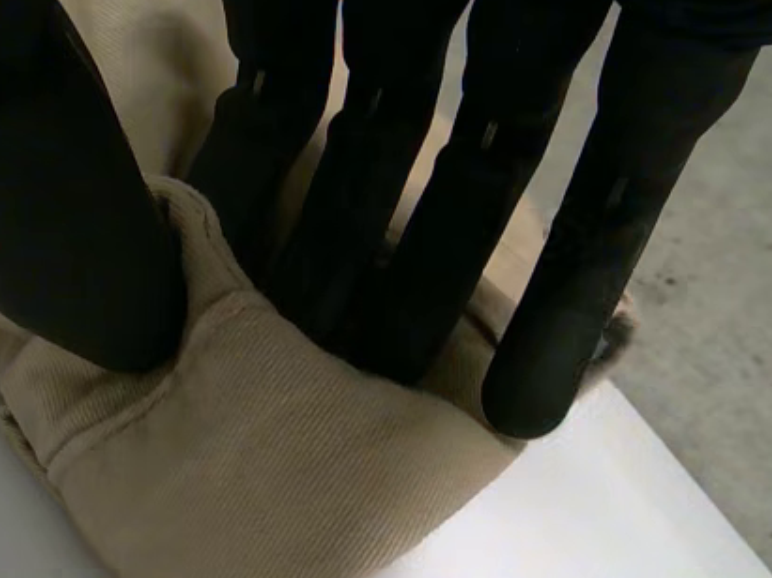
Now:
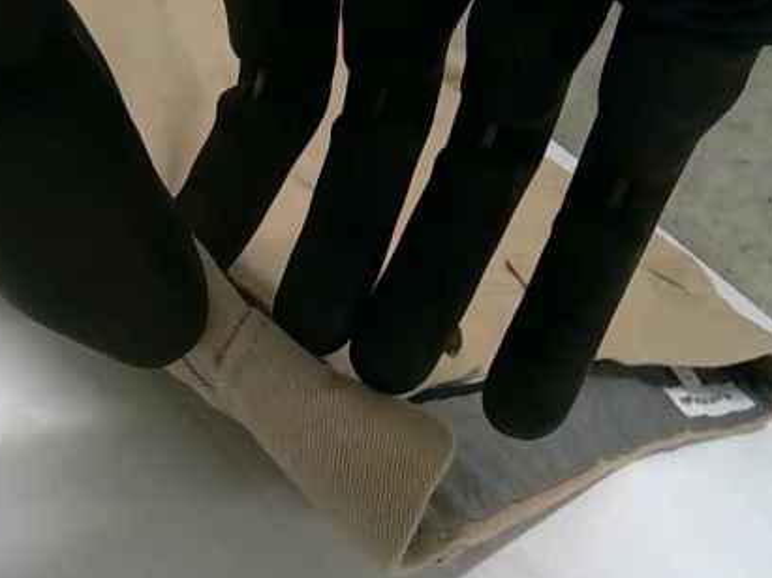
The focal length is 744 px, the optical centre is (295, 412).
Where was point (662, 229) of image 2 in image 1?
hidden
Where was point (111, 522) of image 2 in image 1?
out of view
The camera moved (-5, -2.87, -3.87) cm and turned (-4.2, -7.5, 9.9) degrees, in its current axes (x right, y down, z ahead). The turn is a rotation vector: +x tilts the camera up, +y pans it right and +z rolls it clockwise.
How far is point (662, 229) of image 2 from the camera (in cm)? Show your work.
Same point in image 1: hidden, so can't triangulate
Depth ≈ 59.1 cm
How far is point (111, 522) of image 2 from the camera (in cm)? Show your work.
Same point in image 1: out of view, so can't triangulate
Depth ≈ 14.7 cm
